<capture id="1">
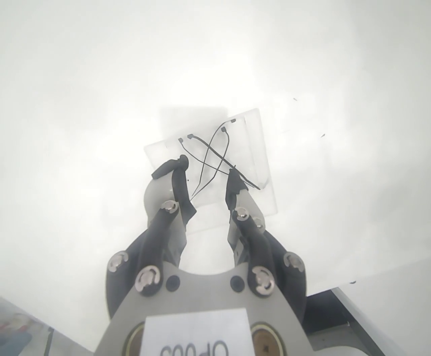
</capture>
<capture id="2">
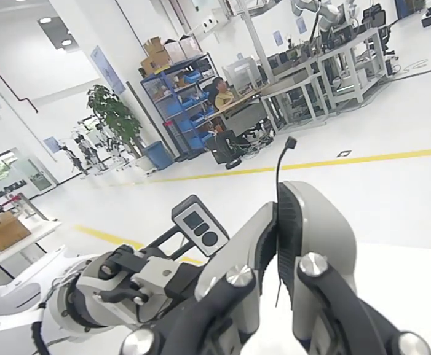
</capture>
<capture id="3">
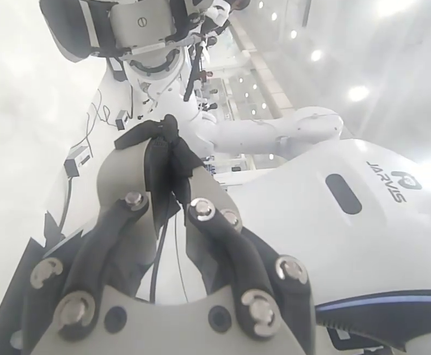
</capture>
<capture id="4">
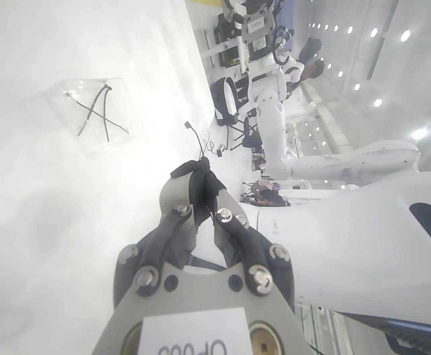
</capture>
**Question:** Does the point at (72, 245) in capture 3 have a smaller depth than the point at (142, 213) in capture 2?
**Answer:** yes

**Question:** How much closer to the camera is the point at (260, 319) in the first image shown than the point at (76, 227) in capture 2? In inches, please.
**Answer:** 182.8 inches

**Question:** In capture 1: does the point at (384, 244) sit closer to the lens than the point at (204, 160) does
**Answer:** no

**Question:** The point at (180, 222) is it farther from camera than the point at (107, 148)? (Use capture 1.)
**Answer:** no

